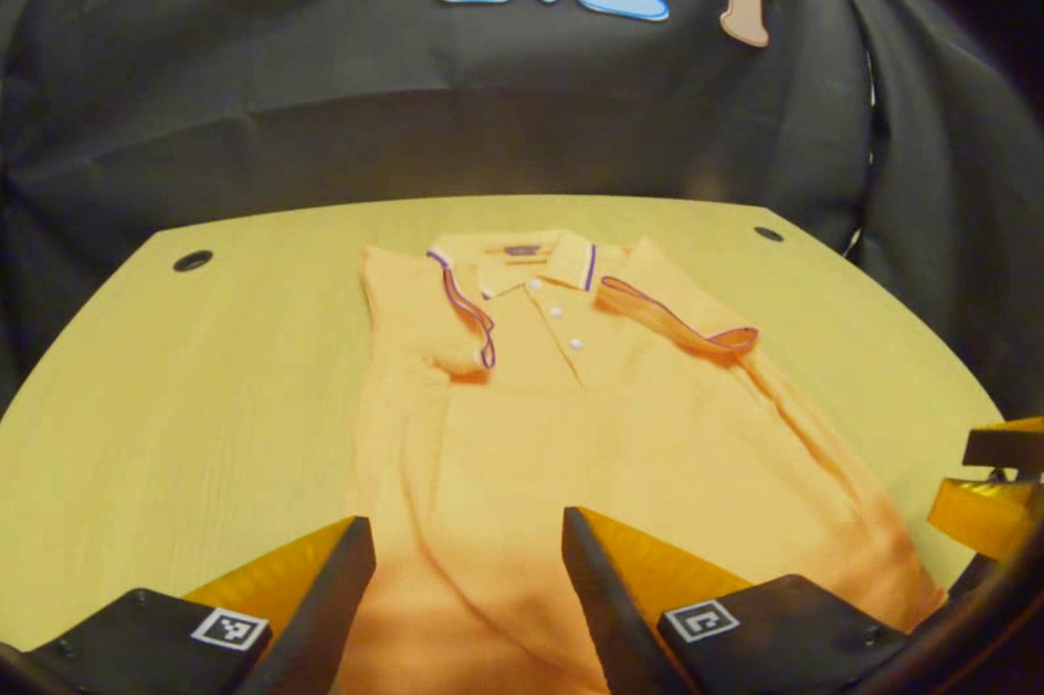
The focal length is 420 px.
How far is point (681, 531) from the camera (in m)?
0.18
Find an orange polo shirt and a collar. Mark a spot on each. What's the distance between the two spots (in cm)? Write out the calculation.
Orange polo shirt: at (576, 385), depth: about 27.6 cm
Collar: at (500, 260), depth: about 41.9 cm
Gap across the image: about 13.1 cm
Depth gap = 41.9 - 27.6 = 14.3 cm
Total distance = sqrt(gap across the image^2 + depth gap^2) = sqrt(13.1^2 + 14.3^2) = 19.4 cm
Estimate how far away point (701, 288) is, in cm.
38.9
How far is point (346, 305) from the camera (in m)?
0.36
